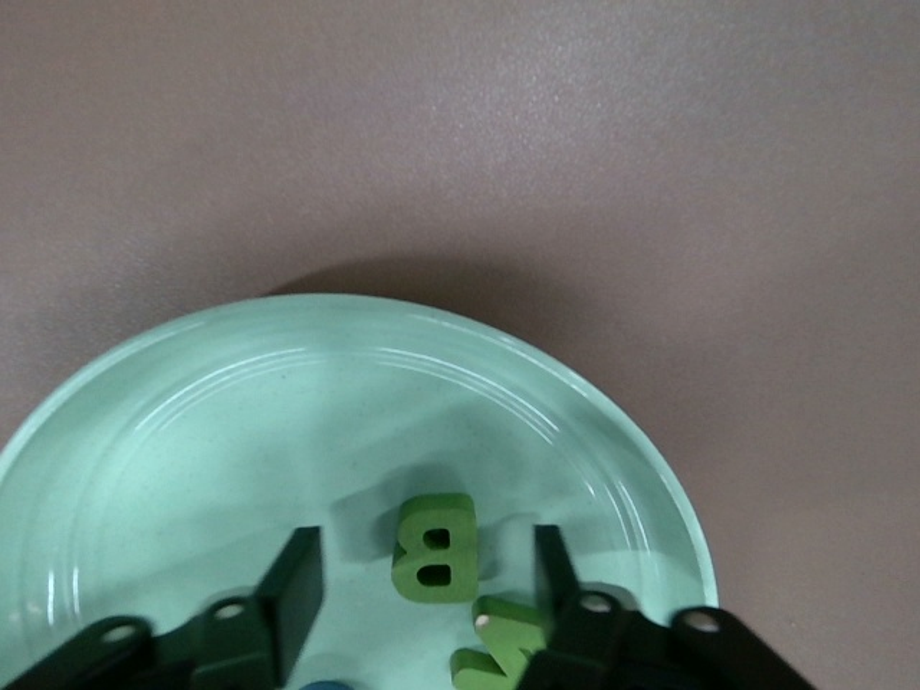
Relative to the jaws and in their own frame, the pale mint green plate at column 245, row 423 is fifty millimetres left, thirty-nine millimetres up and five millimetres back.
